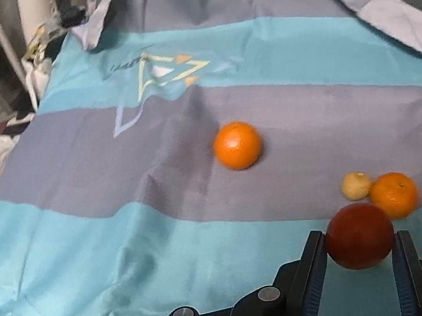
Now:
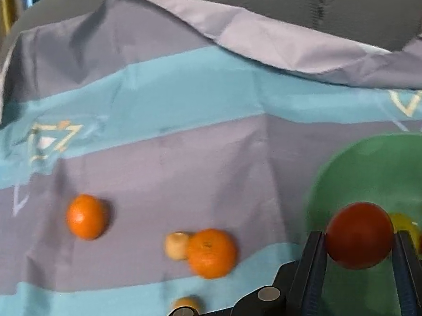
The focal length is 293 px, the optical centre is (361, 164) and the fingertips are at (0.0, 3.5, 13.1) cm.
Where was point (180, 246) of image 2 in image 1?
[362, 185]
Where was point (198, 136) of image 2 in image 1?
[362, 93]
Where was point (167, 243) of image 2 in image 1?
[348, 181]
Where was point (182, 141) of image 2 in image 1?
[345, 93]
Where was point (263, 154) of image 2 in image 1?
out of view
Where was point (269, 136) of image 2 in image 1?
out of view
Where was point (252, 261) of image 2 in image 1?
out of view
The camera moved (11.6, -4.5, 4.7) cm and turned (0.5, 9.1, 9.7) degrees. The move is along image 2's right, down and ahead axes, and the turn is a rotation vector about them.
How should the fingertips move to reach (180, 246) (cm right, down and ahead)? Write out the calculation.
Same point in image 1: (362, 185)
Lens distortion: too large to triangulate
Depth ~ 20.3 cm
Right of the camera ~ -15.1 cm
Down from the camera ~ 6.8 cm
From the fingertips = (right, down, depth) - fingertips = (-15.1, 6.8, 20.3) - (0.0, 3.5, 13.1) = (-15.1, 3.3, 7.2) cm
Would closing now pinch that exact spot? no
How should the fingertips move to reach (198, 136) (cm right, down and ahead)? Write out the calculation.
Same point in image 1: (362, 93)
Lens distortion: too large to triangulate
Depth ~ 28.2 cm
Right of the camera ~ -17.7 cm
Down from the camera ~ -3.0 cm
From the fingertips = (right, down, depth) - fingertips = (-17.7, -3.0, 28.2) - (0.0, 3.5, 13.1) = (-17.7, -6.5, 15.1) cm
Would closing now pinch that exact spot? no
